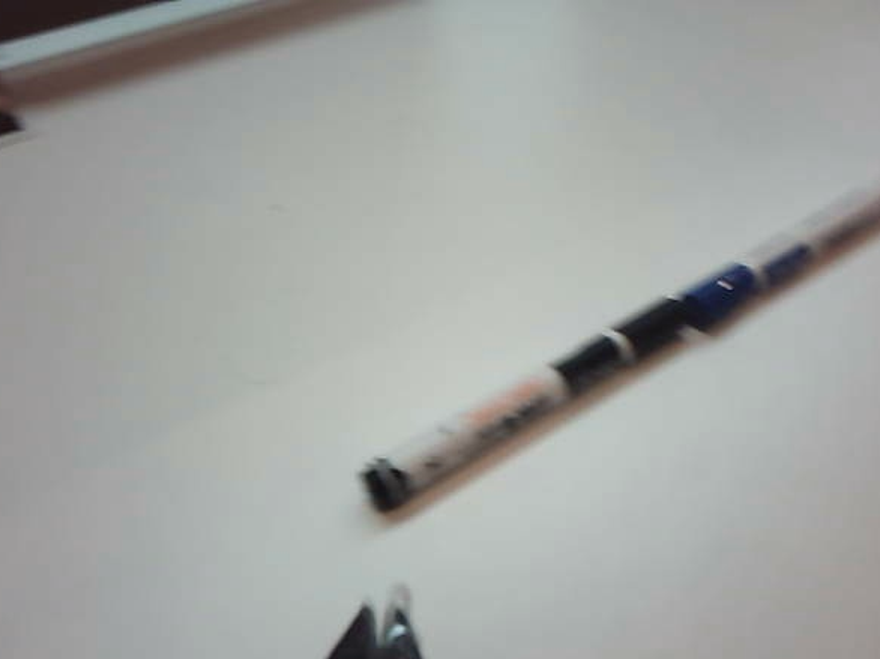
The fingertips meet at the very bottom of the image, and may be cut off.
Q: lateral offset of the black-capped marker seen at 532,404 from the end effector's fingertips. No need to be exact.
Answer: Right 4 centimeters.
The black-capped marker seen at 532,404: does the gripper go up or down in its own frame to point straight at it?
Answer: Down.
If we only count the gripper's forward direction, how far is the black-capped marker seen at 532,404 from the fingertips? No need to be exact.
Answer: 14 centimeters.
